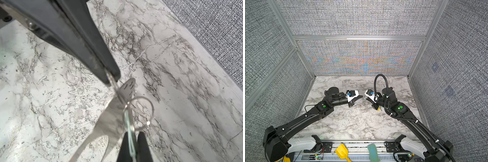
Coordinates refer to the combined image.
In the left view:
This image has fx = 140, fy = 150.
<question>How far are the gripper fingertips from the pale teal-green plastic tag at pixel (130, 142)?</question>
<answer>0.014m</answer>
